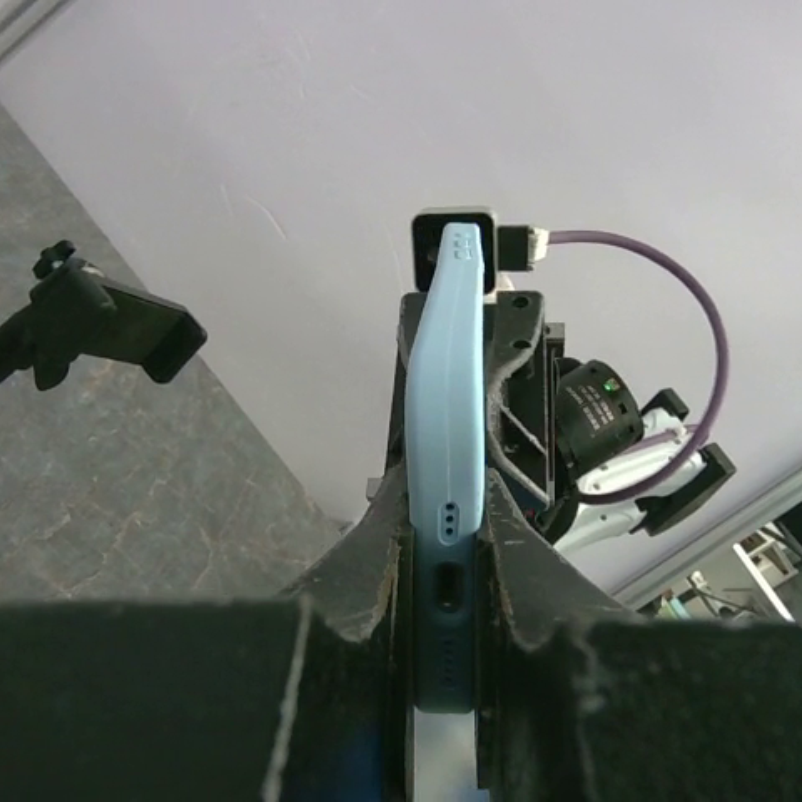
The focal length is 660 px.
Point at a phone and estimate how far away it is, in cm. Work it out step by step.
Position in the image: (445, 368)
Edge pixels: (406, 468), (483, 467)
Size in pixels = sqrt((483 - 406)^2 + (468 - 467)^2) = 77 px
Actual size ≈ 1.2 cm
Depth = focal length * actual size / size in pixels = 660 * 1.2 / 77 = 10.3 cm
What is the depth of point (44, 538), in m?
0.42
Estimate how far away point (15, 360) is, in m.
0.29
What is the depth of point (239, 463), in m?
0.71
